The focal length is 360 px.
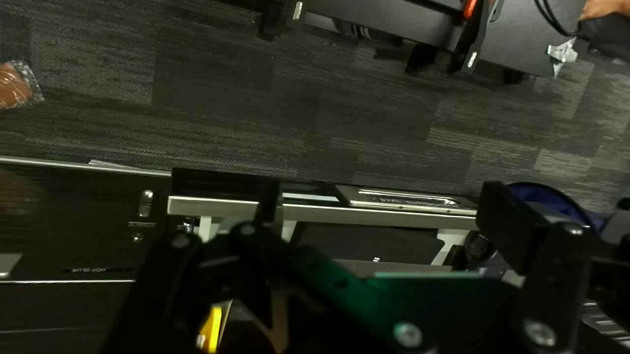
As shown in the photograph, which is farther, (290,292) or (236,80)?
(236,80)

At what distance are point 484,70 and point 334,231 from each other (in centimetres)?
139.4

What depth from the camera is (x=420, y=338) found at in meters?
0.067

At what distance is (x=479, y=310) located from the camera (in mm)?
84

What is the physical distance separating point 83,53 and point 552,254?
4.195 feet

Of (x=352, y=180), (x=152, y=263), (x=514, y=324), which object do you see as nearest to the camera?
(x=514, y=324)

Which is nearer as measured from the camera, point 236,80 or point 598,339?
point 598,339

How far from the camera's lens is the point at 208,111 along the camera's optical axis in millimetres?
1219

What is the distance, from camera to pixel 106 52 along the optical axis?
42.37 inches

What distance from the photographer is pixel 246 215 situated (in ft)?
1.200

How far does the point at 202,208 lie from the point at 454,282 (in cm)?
28.9

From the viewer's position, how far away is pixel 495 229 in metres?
0.146

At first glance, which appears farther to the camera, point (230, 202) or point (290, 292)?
point (230, 202)

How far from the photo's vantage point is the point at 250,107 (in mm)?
1261

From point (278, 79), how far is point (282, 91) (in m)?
0.044

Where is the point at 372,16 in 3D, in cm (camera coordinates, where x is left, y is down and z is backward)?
(-7.6, -22.2, -49.4)

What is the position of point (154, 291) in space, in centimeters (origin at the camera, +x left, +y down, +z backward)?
(3.9, 2.7, -8.6)

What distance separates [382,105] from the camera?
1.431m

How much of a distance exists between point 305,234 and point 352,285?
365 millimetres

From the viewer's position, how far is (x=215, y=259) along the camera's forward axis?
110mm

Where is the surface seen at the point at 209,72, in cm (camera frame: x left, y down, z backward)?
(35.3, -34.9, -118.4)

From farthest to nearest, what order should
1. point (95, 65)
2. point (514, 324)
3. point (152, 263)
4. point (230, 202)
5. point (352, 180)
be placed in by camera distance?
point (352, 180), point (95, 65), point (230, 202), point (152, 263), point (514, 324)

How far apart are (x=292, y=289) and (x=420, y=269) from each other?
48.5 centimetres
